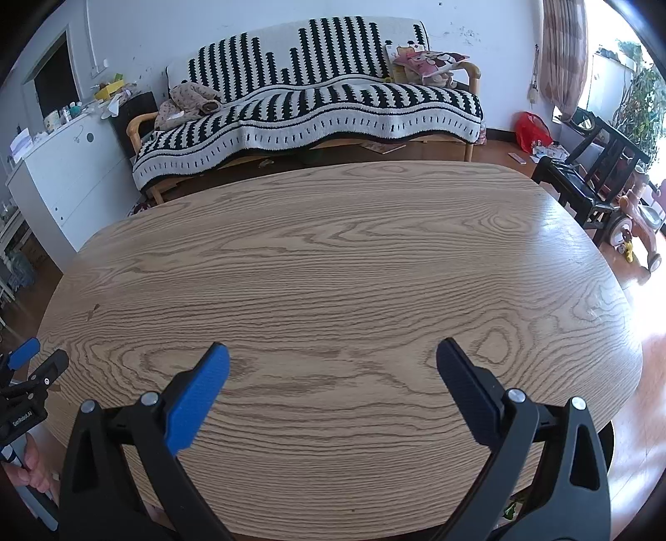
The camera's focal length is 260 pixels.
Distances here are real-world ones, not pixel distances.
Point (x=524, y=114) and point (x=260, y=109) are two hundred fifteen centimetres apart.
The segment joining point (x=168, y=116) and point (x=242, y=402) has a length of one hundred fifty-one centimetres.
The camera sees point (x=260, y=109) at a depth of eighty-six centimetres.
